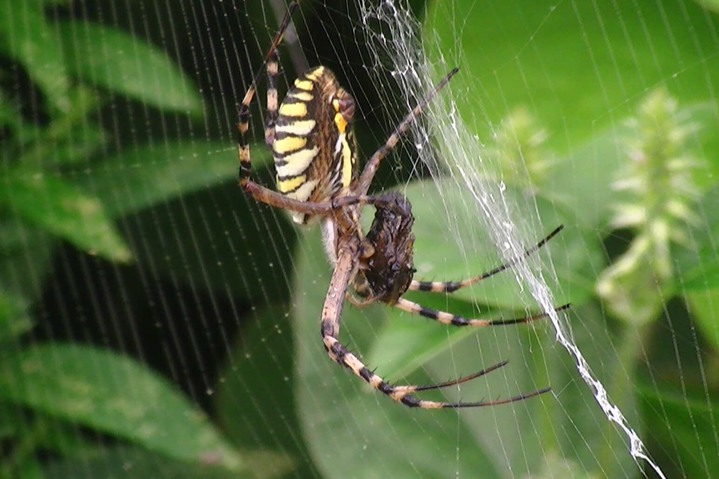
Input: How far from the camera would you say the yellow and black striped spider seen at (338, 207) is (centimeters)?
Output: 12.3
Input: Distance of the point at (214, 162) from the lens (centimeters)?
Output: 15.7
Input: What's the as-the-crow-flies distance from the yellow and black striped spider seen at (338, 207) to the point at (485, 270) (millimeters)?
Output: 16
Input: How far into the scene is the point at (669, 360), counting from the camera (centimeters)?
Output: 11.8
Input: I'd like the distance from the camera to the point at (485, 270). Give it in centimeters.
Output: 11.6
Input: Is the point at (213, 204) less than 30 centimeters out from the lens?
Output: Yes
